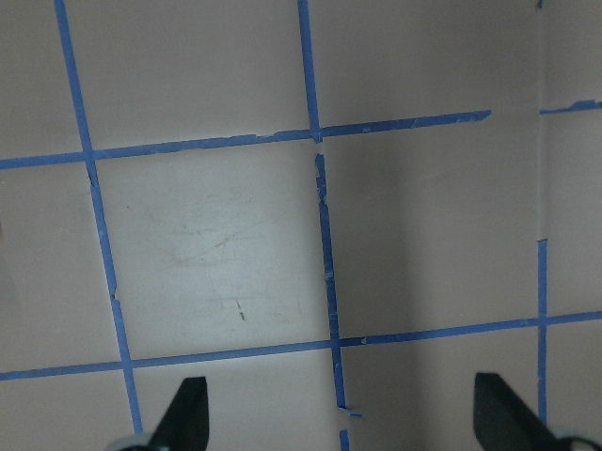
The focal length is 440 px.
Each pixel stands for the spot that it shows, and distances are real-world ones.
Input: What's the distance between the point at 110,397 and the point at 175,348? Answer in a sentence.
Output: Taking depth into account, the point at 110,397 and the point at 175,348 are 100 millimetres apart.
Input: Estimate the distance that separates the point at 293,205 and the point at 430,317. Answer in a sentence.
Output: From the point at 293,205 to the point at 430,317 it is 203 millimetres.
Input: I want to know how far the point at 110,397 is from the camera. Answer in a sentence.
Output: The point at 110,397 has a depth from the camera of 509 millimetres.
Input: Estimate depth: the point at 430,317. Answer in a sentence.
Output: In this image, the depth of the point at 430,317 is roughly 500 millimetres.
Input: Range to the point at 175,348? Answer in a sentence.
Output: Looking through the camera, the point at 175,348 is about 499 millimetres away.
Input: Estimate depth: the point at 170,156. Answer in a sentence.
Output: From the lens, the point at 170,156 is about 459 millimetres away.
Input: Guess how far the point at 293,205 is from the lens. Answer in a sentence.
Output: Relative to the camera, the point at 293,205 sits at a depth of 472 millimetres.
